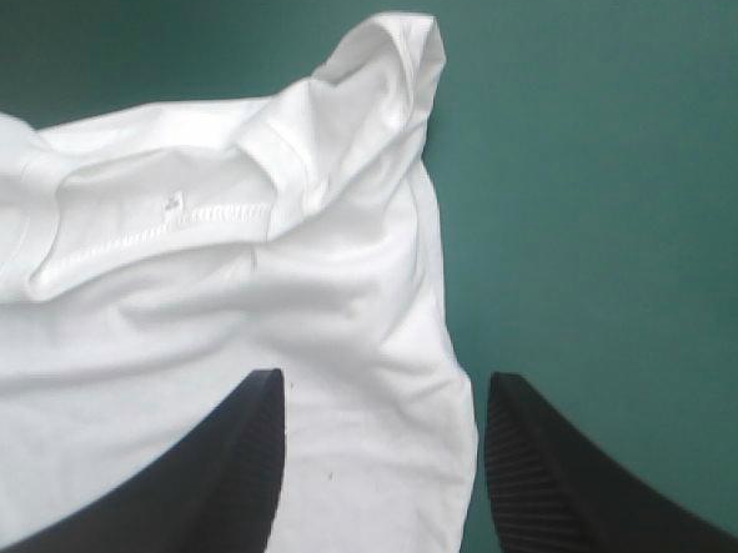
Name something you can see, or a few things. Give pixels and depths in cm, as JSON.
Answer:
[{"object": "T-shirt", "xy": [230, 283], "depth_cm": 33.0}]

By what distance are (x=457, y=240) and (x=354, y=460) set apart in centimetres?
13.1

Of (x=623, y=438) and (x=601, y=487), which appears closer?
(x=601, y=487)

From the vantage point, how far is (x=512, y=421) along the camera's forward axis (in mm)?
101

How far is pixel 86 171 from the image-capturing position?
0.35 metres

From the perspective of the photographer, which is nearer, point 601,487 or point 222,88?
point 601,487

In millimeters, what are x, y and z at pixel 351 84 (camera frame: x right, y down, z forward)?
(-9, -102, 324)

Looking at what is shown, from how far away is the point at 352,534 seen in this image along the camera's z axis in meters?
0.33

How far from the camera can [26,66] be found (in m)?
0.38

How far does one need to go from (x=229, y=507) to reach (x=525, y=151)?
30.0 cm

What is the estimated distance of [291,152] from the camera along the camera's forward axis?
32.1 centimetres

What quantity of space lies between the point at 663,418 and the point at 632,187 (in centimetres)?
12.4

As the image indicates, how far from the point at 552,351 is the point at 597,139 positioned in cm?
12.1

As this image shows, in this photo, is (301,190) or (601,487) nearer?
(601,487)

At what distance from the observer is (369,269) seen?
304mm

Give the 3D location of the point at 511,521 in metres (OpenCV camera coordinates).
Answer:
(0.024, 0.040, 0.104)

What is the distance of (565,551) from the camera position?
0.08 meters

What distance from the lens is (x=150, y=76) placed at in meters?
0.37
